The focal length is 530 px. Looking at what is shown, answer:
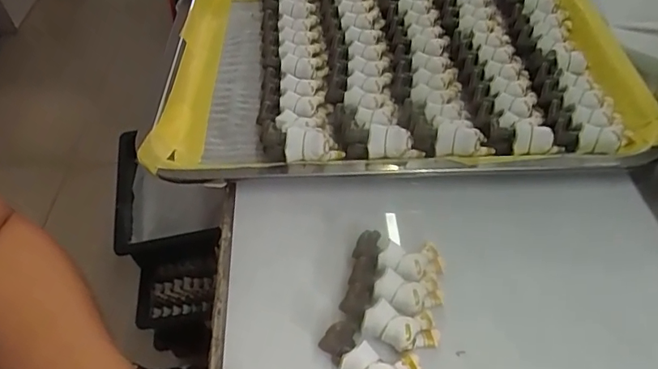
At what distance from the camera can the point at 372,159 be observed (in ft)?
1.091

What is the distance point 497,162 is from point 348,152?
0.094 metres

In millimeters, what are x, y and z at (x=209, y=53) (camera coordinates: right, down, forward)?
(-102, -111, 442)

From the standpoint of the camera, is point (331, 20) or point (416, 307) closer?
point (416, 307)

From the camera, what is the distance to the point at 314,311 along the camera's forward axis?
0.288 m

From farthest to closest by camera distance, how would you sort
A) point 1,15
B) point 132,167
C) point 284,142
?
point 1,15 > point 132,167 > point 284,142

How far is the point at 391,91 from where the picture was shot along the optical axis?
39.3 cm

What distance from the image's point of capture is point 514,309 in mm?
286

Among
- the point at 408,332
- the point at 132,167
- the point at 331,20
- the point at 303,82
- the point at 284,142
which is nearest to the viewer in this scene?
the point at 408,332

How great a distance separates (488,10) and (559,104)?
128 mm

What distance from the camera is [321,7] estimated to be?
1.502 feet

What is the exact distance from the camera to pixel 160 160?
339 mm

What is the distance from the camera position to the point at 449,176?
1.081ft

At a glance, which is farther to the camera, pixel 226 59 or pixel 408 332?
pixel 226 59

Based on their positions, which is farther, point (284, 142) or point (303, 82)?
point (303, 82)

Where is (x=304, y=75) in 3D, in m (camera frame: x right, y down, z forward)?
(-0.019, -0.082, 0.394)

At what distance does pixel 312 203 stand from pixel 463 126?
4.33 inches

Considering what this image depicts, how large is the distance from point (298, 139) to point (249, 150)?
0.173ft

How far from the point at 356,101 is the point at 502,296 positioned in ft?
0.532

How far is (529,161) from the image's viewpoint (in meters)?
0.328

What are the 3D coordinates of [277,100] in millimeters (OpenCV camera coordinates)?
(-37, -60, 371)

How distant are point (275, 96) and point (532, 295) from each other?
0.689ft

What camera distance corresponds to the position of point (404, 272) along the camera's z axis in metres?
0.283
